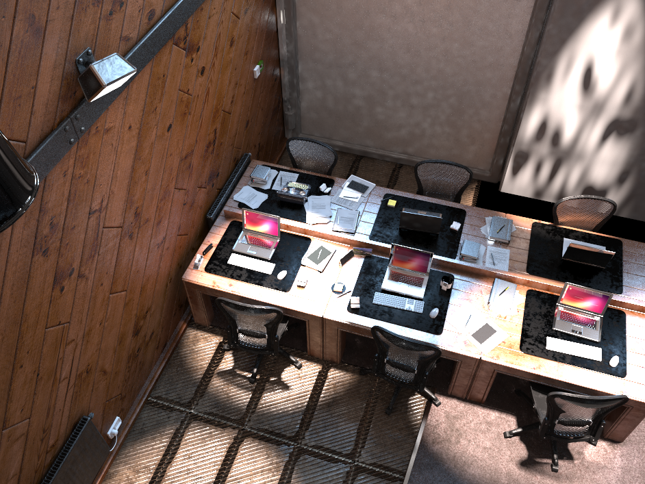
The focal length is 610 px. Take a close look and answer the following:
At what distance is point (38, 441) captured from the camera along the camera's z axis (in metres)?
4.19

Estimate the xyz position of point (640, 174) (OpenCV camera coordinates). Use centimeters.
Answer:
(336, -71, 641)

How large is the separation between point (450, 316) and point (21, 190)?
4.08 metres

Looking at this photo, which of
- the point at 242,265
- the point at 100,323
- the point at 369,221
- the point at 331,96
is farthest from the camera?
the point at 331,96

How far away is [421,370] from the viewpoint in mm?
5075

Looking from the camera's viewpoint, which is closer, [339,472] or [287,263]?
[339,472]

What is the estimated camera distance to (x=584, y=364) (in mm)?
4954

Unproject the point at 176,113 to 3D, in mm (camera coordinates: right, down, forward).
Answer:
(-1202, -1058, 5024)

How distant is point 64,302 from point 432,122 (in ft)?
15.3

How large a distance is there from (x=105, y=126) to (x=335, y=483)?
3.36 metres

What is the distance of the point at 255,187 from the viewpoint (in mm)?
6358

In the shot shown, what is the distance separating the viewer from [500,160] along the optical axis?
7173 millimetres

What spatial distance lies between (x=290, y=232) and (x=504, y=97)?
9.24ft

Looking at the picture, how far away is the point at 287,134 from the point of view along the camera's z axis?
786cm

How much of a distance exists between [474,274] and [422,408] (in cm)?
131

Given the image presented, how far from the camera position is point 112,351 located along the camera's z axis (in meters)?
4.90

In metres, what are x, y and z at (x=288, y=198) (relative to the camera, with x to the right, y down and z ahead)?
(-0.34, -0.44, 6.17)

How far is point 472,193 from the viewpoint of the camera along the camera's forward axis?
7.34 m

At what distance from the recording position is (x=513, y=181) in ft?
23.0

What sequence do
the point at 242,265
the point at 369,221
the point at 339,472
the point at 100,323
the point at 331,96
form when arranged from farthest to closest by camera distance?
the point at 331,96 → the point at 369,221 → the point at 242,265 → the point at 339,472 → the point at 100,323

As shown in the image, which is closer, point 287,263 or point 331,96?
point 287,263

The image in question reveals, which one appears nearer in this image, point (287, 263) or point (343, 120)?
point (287, 263)

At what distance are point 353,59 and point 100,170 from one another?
363 centimetres
